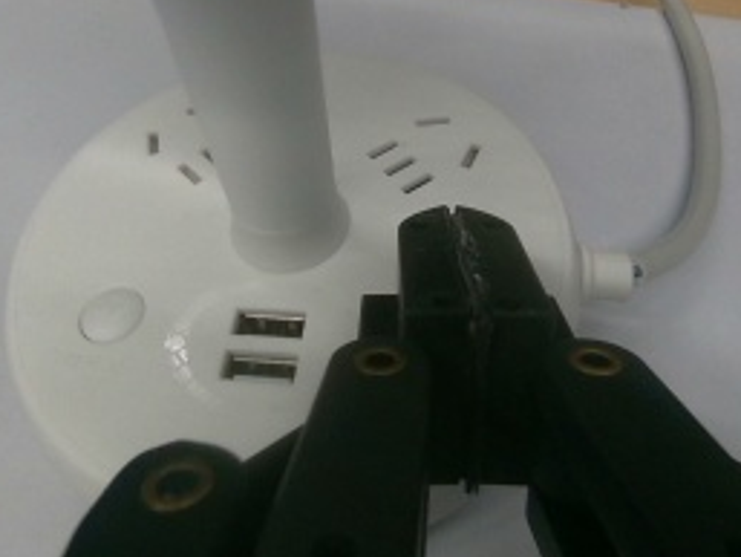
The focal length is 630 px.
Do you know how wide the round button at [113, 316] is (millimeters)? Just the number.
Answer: 12
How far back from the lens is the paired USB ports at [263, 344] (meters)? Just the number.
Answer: 0.114
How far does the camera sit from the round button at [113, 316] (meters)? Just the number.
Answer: 0.119
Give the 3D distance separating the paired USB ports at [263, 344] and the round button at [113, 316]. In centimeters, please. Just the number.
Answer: 3.0
